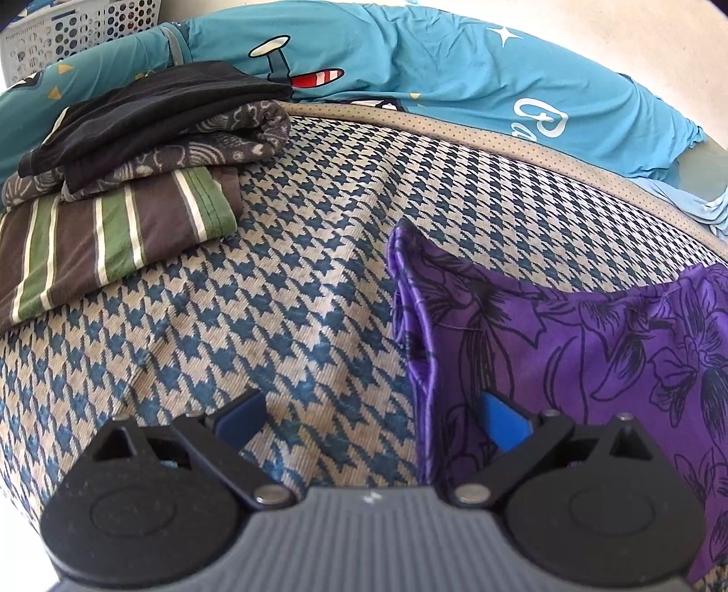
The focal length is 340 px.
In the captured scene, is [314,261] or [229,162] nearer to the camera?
[314,261]

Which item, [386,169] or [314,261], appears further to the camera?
[386,169]

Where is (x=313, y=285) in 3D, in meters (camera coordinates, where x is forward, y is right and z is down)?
(0.209, -0.037, -0.015)

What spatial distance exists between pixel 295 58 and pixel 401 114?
0.186m

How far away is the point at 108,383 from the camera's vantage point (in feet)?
0.460

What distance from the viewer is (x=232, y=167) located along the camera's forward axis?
0.900 ft

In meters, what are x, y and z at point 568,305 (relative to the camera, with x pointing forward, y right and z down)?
(0.198, 0.131, -0.003)

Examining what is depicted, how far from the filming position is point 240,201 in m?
0.238

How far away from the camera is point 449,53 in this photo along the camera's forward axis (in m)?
0.340

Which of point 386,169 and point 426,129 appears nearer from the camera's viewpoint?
point 386,169

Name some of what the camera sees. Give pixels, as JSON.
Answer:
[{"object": "white perforated basket", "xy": [68, 32]}]

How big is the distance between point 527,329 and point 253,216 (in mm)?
214

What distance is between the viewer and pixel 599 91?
0.310m

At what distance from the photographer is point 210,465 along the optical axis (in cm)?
6.6

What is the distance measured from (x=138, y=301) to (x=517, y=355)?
0.232 m

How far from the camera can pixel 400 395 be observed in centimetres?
16.6

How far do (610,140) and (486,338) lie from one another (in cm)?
40.6

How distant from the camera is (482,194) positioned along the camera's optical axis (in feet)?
0.987
